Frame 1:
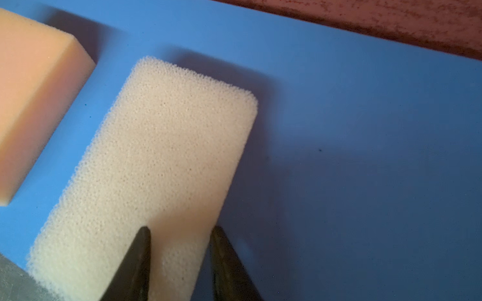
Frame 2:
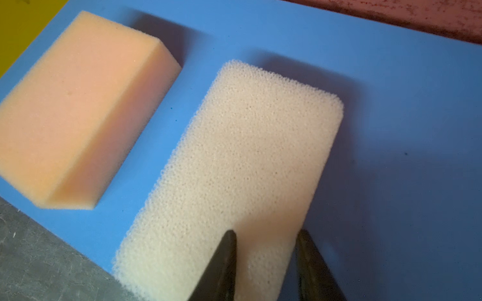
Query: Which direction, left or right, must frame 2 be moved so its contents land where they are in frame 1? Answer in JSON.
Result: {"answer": "left"}
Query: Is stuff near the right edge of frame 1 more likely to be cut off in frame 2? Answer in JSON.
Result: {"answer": "yes"}
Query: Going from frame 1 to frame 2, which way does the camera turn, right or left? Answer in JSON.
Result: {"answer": "left"}
